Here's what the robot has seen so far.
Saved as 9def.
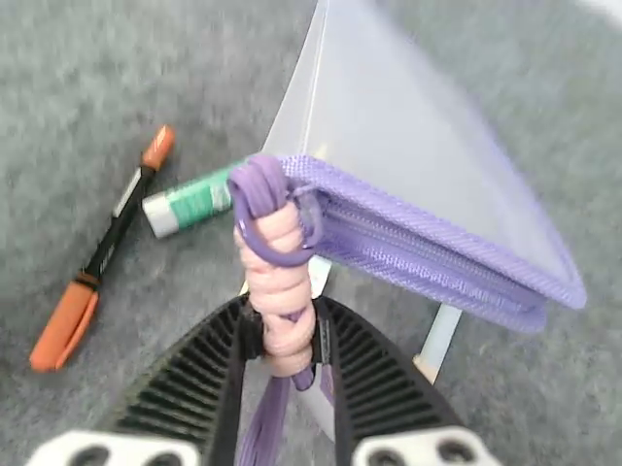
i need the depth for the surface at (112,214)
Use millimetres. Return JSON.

{"value_mm": 243}

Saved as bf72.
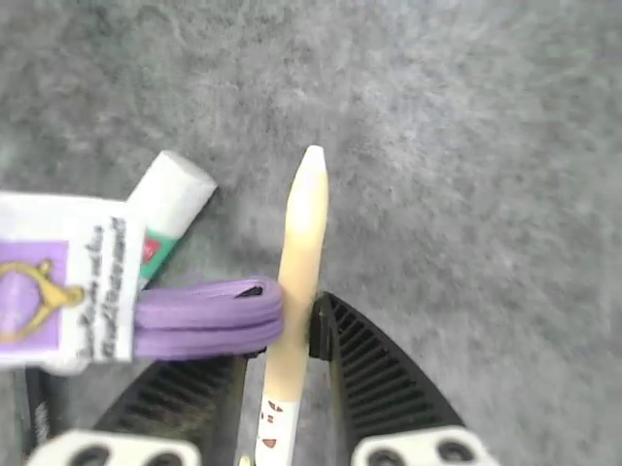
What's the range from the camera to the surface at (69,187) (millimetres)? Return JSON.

{"value_mm": 159}

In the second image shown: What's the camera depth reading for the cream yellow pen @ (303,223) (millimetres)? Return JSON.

{"value_mm": 123}

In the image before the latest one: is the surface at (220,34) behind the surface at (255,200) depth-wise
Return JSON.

{"value": true}

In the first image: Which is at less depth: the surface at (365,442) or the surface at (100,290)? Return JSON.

{"value": "surface at (365,442)"}

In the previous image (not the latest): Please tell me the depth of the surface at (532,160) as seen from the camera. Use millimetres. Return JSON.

{"value_mm": 310}

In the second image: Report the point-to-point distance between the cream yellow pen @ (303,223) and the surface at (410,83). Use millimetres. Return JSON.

{"value_mm": 68}

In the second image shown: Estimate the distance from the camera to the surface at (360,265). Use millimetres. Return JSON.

{"value_mm": 156}

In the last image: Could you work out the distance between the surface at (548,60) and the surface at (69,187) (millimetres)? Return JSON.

{"value_mm": 174}

